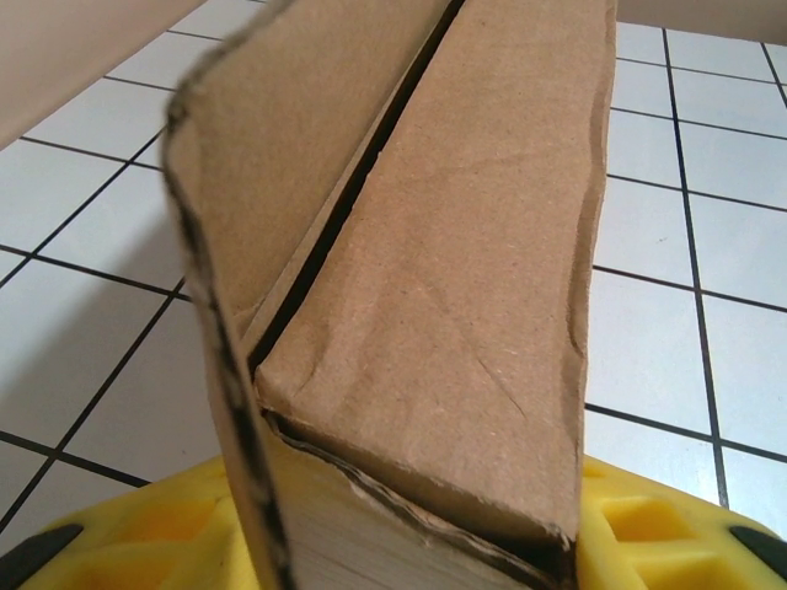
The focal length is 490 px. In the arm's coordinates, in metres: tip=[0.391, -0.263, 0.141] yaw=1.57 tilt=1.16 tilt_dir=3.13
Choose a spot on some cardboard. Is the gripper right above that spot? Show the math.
Cardboard: pixel (397, 291)
Going straight down, the gripper lands at: (398, 474)
Error right in the image ≈ -0.001 m
Error up in the image ≈ 0.018 m
Image right, in the arm's axes = (cos(yaw), sin(yaw)) = (cos(1.57), sin(1.57)) = (0.001, 1.000)
Image up, in the arm's axes = (-sin(yaw), cos(yaw)) = (-1.000, 0.001)
Move = error right · image right + error up · image up = -0.001 · (0.001, 1.000) + 0.018 · (-1.000, 0.001) = (-0.018, -0.001) m
New position = tip + move = (0.391, -0.263) + (-0.018, -0.001) = (0.373, -0.264) m
Length of the move = √((-0.018)² + (-0.001)²) = 0.018 m
Lined up (within 0.02 m)? 0.018 < 0.02, so yes
